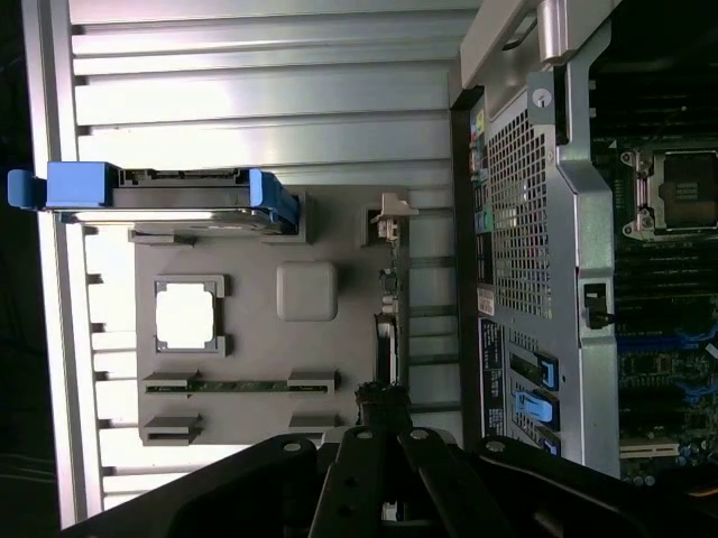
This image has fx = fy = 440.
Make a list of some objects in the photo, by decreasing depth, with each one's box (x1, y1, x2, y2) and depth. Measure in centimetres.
- computer motherboard: [595, 112, 718, 486]; 33.7 cm
- silver computer case: [449, 0, 619, 475]; 20.3 cm

